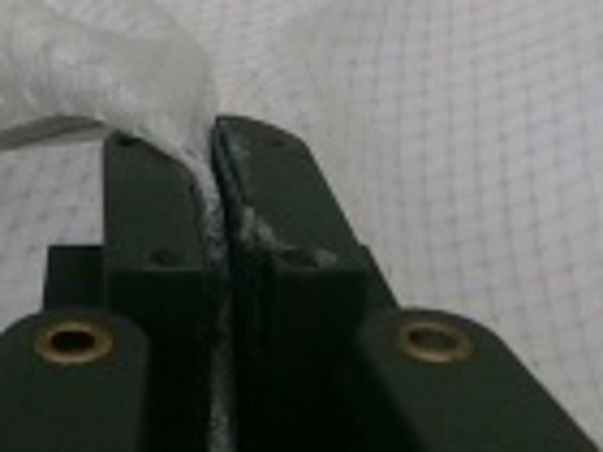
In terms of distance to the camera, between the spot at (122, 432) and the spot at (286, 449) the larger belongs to the spot at (286, 449).
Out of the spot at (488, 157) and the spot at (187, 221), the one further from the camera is the spot at (488, 157).
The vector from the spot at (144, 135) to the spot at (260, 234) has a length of 39 mm.
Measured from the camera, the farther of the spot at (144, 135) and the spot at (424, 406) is the spot at (144, 135).
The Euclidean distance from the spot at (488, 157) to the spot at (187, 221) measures 140 mm.
